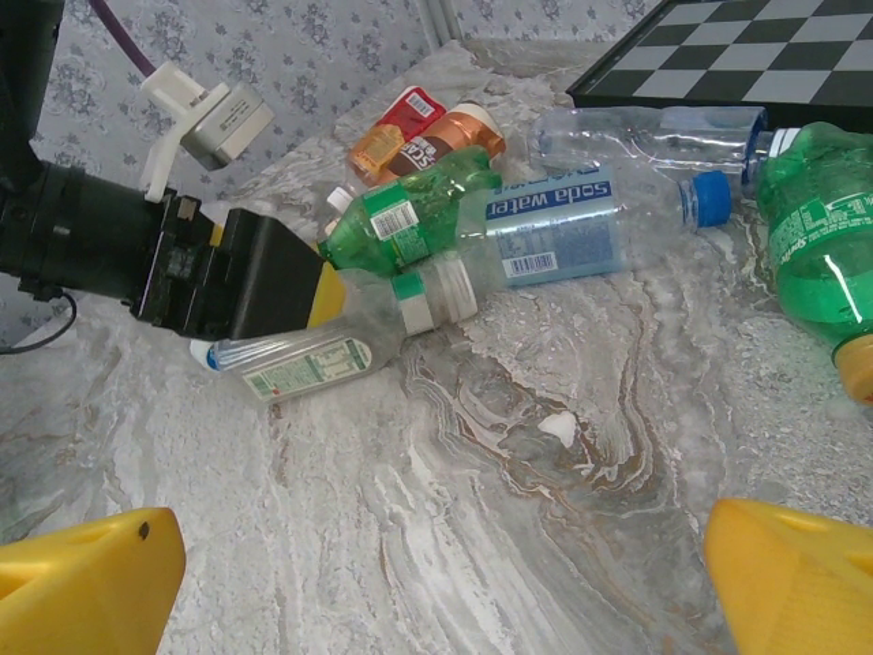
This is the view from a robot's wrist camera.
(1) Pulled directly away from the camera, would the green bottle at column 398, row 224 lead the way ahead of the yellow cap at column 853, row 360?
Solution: yes
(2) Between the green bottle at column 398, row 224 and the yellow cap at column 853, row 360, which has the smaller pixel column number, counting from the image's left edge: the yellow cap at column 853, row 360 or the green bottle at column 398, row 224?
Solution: the green bottle
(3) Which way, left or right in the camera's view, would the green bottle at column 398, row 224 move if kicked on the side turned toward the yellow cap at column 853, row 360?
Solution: left
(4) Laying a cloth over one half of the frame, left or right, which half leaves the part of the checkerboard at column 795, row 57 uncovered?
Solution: left
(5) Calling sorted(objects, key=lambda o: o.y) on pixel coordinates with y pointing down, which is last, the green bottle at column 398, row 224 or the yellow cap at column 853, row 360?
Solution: the yellow cap
